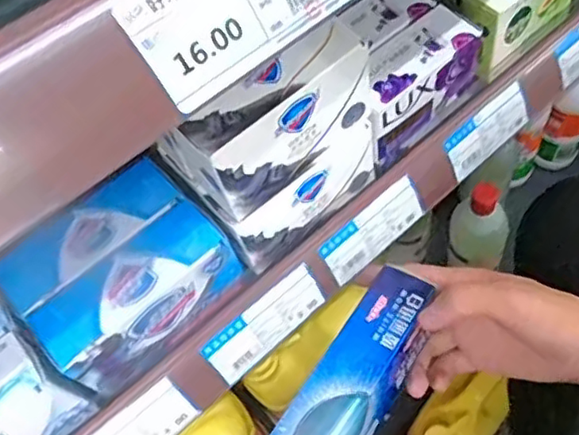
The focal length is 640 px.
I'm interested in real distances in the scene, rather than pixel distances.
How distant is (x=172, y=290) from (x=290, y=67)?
128mm

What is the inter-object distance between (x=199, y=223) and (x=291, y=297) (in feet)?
0.301

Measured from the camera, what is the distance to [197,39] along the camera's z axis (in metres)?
0.202

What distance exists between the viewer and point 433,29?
382 millimetres

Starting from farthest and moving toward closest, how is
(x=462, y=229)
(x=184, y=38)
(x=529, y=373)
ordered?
1. (x=462, y=229)
2. (x=529, y=373)
3. (x=184, y=38)

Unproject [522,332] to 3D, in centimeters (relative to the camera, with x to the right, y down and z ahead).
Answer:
(14.0, 6.9, 36.9)

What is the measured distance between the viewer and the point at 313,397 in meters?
0.372

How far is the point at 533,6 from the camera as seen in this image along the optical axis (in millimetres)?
410

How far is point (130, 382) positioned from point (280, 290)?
9.8 centimetres

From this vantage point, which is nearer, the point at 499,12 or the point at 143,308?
the point at 143,308

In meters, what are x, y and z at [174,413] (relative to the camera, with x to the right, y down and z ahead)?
(-0.067, 0.116, 0.396)

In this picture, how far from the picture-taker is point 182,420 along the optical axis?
0.398m

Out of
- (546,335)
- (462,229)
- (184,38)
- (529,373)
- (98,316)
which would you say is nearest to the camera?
(184,38)

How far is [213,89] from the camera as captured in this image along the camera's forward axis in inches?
8.23

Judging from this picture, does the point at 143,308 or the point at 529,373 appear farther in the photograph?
the point at 529,373

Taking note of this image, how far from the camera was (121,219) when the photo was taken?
1.160 feet

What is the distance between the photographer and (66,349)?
1.070 feet

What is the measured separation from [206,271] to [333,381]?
100 mm

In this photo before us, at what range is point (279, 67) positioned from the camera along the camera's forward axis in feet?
0.999

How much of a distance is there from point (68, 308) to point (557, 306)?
0.268 metres

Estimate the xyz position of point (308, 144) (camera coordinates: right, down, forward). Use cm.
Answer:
(1.1, -3.8, 33.6)

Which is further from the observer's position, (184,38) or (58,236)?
(58,236)

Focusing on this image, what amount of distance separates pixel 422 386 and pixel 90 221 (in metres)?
0.228
